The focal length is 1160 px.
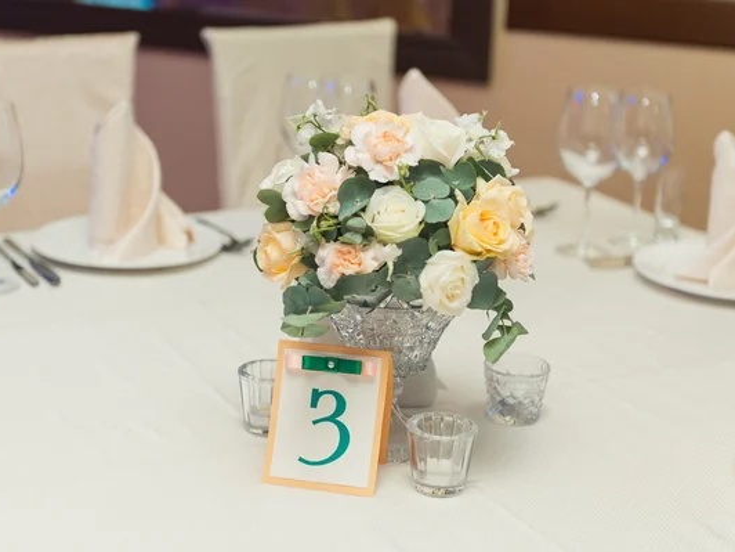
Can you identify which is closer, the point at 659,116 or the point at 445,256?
the point at 445,256

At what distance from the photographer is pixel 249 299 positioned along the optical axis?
5.16ft

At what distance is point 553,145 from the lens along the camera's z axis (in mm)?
3103

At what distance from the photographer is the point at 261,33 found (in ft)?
8.10

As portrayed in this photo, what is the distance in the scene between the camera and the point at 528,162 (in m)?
3.23

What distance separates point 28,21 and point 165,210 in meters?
2.56

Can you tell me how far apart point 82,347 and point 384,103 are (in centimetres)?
138

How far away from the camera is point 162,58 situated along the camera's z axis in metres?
3.80

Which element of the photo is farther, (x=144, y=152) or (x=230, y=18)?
(x=230, y=18)

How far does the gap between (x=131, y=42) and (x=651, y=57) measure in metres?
1.29

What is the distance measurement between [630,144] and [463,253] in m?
0.87

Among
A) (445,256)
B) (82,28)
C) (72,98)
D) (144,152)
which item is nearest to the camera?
(445,256)

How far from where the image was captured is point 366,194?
1.02 meters

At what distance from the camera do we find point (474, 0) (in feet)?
10.2

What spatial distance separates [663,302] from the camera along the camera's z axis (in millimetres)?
1616

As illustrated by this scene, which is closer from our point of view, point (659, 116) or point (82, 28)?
point (659, 116)

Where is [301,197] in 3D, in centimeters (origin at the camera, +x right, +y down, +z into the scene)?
(-6, -7, 102)

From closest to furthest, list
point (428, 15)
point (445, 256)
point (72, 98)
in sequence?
point (445, 256) → point (72, 98) → point (428, 15)

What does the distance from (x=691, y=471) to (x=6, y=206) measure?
1.54 metres

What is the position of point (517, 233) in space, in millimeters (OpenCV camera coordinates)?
(136, -39, 1056)

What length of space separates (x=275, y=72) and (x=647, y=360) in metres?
1.33

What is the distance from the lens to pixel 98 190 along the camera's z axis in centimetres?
167

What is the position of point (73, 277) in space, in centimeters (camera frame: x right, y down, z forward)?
(-41, 0, 161)
